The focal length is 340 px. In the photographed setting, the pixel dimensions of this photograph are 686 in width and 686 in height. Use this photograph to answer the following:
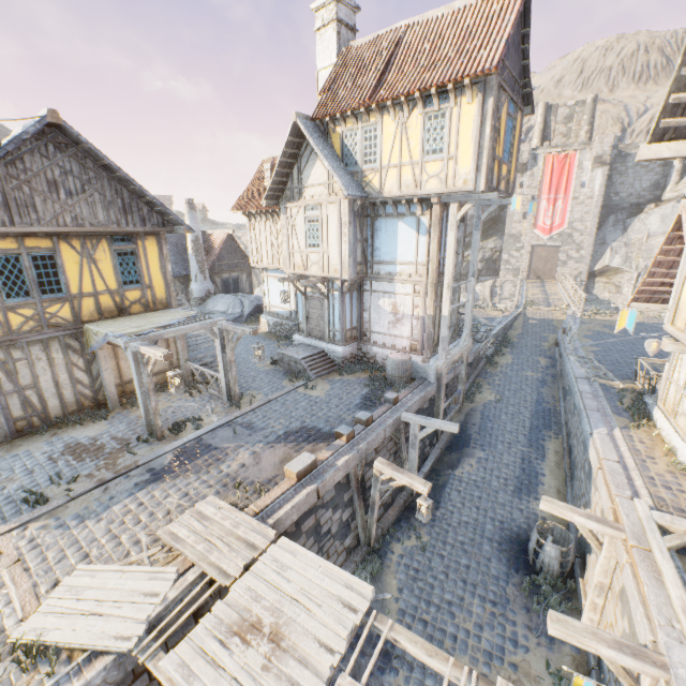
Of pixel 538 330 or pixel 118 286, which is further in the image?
pixel 538 330

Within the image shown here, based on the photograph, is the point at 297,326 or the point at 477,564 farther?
the point at 297,326

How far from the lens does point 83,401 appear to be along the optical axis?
37.9 ft

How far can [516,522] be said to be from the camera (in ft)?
36.4

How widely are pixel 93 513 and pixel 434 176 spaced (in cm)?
1308

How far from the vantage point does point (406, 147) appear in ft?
38.1

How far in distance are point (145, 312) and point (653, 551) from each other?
15179 millimetres

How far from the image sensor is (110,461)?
9.23 metres

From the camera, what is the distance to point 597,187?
36.3 meters

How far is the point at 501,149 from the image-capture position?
11266 millimetres

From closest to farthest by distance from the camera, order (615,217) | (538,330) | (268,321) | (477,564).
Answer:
(477,564) < (268,321) < (538,330) < (615,217)

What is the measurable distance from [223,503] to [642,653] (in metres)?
7.26

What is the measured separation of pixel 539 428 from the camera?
48.9ft

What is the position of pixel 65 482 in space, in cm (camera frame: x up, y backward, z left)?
(-345, -845, 683)

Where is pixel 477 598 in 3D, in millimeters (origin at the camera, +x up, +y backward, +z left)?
(-6609, -8867, -3478)

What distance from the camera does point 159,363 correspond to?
13.4 metres

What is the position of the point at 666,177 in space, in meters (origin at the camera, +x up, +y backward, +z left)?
(17.29, -35.81, -33.74)

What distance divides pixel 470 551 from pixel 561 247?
1566 inches

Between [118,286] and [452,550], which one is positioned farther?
[118,286]

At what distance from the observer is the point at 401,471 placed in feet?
28.4

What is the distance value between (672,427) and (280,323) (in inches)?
670

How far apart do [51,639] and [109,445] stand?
5683mm

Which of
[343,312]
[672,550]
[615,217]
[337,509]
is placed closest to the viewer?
[672,550]
